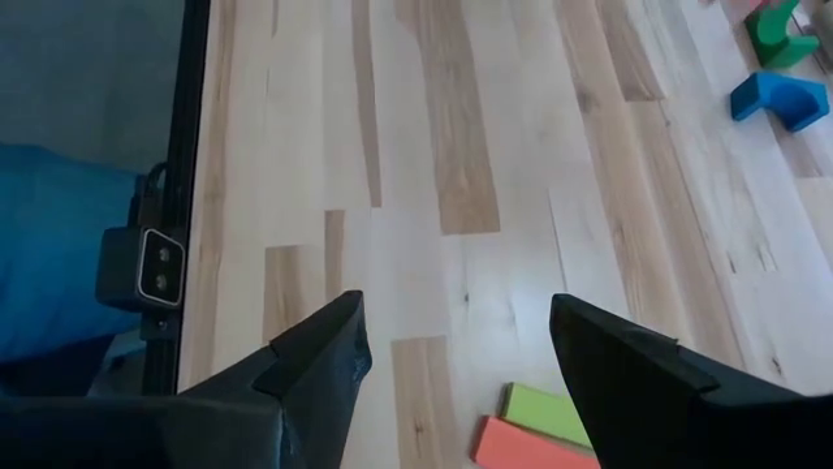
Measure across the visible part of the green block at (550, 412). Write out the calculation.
Real size ≈ 2.4 cm
Opposite edges: (545, 432), (556, 395)
Apparent size = √((556 - 545)² + (432 - 395)²) = 39 px
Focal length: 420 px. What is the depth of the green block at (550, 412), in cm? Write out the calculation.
Distance = focal length × real size / apparent size = 420 × 2.4 / 39 = 25.8 cm
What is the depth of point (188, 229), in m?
0.31
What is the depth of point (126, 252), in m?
0.24
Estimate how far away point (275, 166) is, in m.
0.33
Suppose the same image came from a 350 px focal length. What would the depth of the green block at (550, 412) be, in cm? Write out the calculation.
Distance = focal length × real size / apparent size = 350 × 2.4 / 39 = 21.5 cm
